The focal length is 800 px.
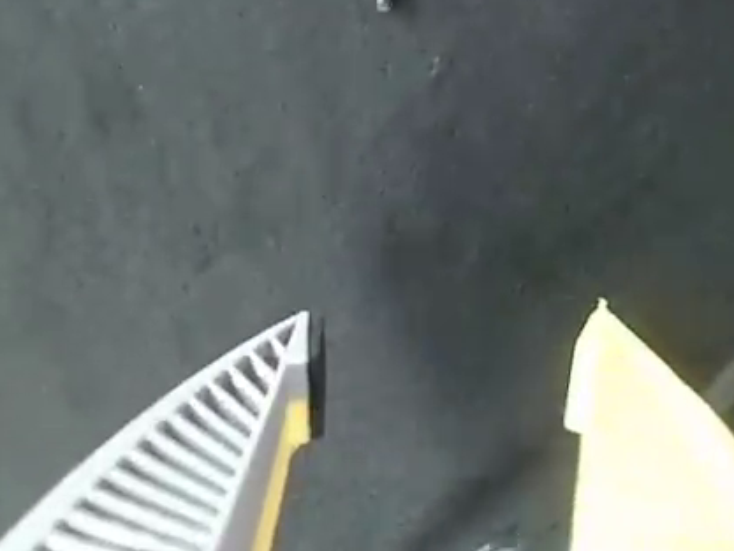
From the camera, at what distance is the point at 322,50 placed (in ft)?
0.460

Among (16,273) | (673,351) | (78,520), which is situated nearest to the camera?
(78,520)

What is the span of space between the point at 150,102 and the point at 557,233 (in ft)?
0.258

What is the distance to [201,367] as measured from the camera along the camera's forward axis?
0.505ft

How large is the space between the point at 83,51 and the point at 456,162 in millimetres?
75

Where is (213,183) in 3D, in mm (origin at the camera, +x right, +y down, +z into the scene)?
(-29, -17, 149)

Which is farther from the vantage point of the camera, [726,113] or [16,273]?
[16,273]

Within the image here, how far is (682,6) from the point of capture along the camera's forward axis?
126 millimetres

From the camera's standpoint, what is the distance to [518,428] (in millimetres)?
141

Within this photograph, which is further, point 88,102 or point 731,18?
point 88,102

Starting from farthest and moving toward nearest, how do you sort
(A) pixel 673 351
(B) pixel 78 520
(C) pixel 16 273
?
1. (C) pixel 16 273
2. (A) pixel 673 351
3. (B) pixel 78 520

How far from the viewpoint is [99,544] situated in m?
0.083

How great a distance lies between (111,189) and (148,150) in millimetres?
11

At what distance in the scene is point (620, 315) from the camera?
13.5cm

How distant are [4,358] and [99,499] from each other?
88mm

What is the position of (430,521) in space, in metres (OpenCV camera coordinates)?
(0.011, 0.044, 0.147)

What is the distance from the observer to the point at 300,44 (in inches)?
5.56

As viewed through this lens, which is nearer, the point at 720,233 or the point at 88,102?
the point at 720,233

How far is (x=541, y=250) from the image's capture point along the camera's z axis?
0.447ft

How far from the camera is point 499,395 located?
14.1cm

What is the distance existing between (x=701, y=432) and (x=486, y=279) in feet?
0.161

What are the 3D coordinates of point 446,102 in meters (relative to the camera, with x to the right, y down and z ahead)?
(0.014, -0.030, 0.137)

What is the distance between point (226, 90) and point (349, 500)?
7.9 centimetres
